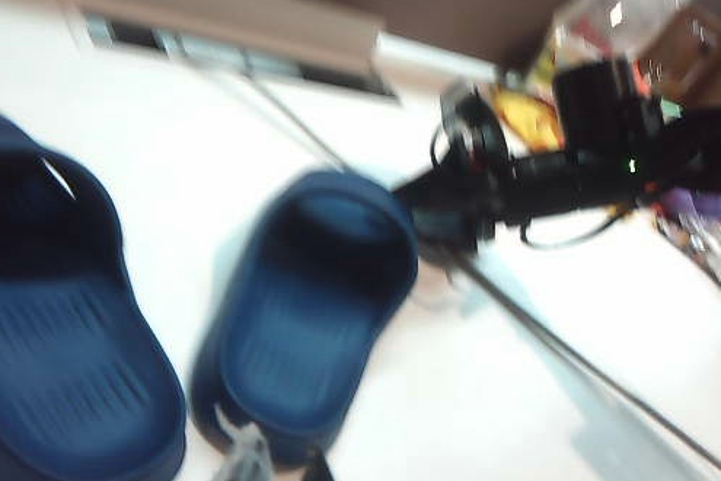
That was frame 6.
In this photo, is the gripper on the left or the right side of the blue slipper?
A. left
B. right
B. right
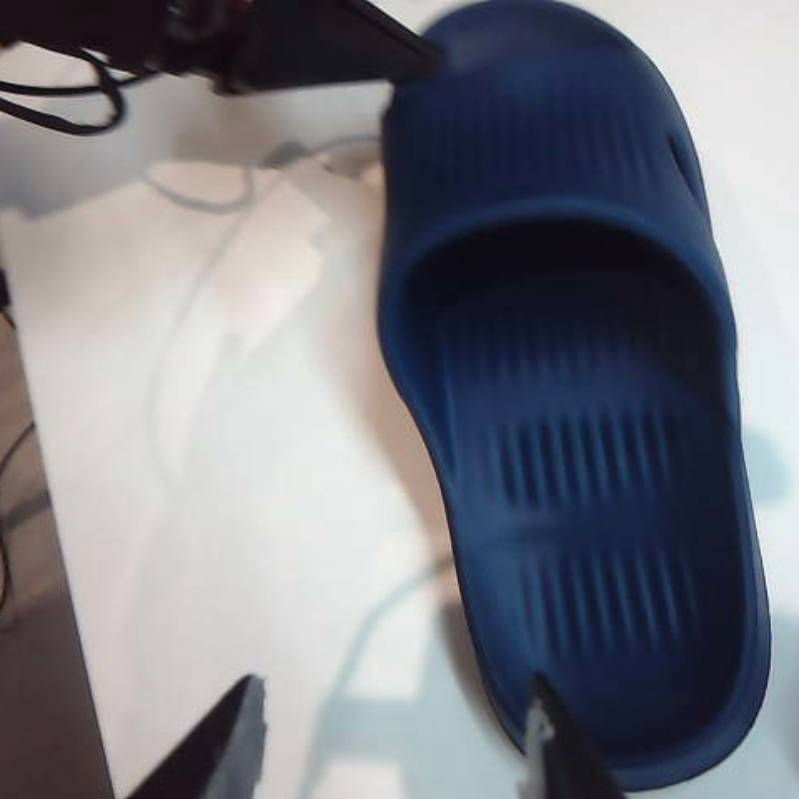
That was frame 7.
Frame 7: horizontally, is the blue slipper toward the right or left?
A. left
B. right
B. right
